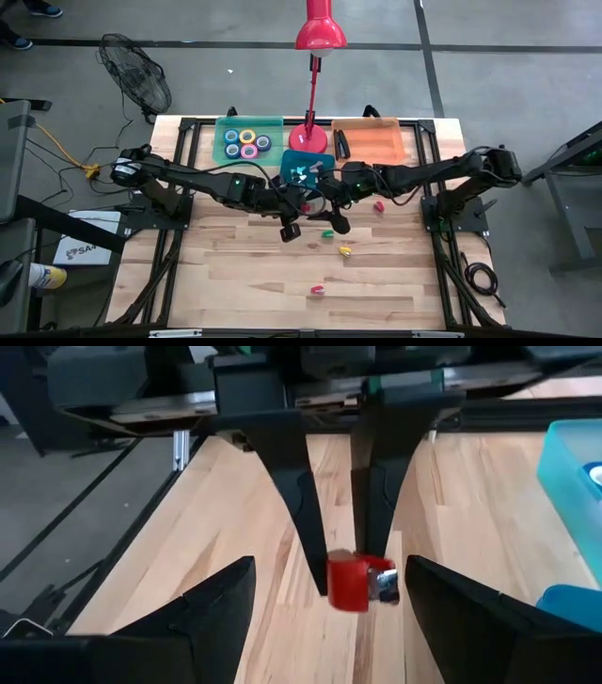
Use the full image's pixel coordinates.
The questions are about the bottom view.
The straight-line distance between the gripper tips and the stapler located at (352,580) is 0.9 centimeters.
